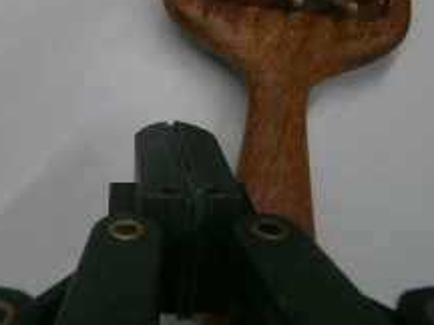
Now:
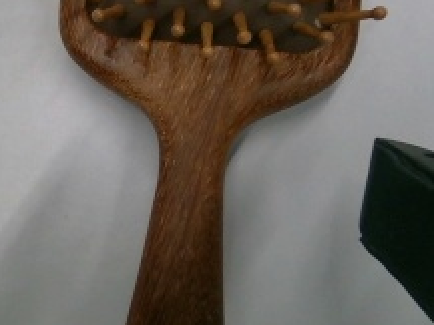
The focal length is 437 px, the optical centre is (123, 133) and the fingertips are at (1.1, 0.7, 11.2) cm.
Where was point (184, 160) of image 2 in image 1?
[274, 93]
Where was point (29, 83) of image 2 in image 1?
[125, 48]
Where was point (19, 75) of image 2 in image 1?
[117, 41]
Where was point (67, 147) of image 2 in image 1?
[159, 97]
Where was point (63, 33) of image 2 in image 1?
out of view
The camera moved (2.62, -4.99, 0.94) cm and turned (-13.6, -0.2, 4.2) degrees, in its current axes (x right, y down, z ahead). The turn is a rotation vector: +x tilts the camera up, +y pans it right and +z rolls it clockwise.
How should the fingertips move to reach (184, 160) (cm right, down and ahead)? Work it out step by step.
Same point in image 1: (274, 93)
Lens distortion: small
With the camera's turn undone = (274, 93) rotated by (13.6, 0.2, -4.2) degrees = (277, -28)
Parallax in y = -28 - 160 = -188 px
Pixels from centre = -28 - 133 = -161 px
Depth = (focal length * move down - pixels from centre * move ahead) / parallax = (437 * (-4.99) - (-161) * 0.94) / (-188) = (-2180.63 - (-151.34)) / (-188) = -2029.29 / (-188) = 10.8 cm
Right of the camera = (x - centre x) * depth / focal length = (184 - 123) * 10.8 / 437 = 1.5 cm
Down from the camera = (y - centre y) * depth / focal length = (160 - 133) * 10.8 / 437 = 0.7 cm
From the fingertips = (right, down, depth) - fingertips = (1.5, 0.7, 10.8) - (1.1, 0.7, 11.2) = (0.4, 0.0, -0.4) cm
Would closing now pinch that exact spot? yes
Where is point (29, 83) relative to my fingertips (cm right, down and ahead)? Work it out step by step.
Same point in image 1: (125, 48)
Lens distortion: small
With the camera's turn undone = (125, 48) rotated by (13.6, 0.2, -4.2) degrees = (116, -67)
Parallax in y = -67 - 83 = -150 px
Pixels from centre = -67 - 133 = -200 px
Depth = (focal length * move down - pixels from centre * move ahead) / parallax = (437 * (-4.99) - (-200) * 0.94) / (-150) = (-2180.63 - (-188)) / (-150) = -1992.63 / (-150) = 13.3 cm
Right of the camera = (x - centre x) * depth / focal length = (29 - 123) * 13.3 / 437 = -2.9 cm
Down from the camera = (y - centre y) * depth / focal length = (83 - 133) * 13.3 / 437 = -1.5 cm
From the fingertips = (right, down, depth) - fingertips = (-2.9, -1.5, 13.3) - (1.1, 0.7, 11.2) = (-4.0, -2.2, 2.1) cm
Would closing now pinch that exact spot? no
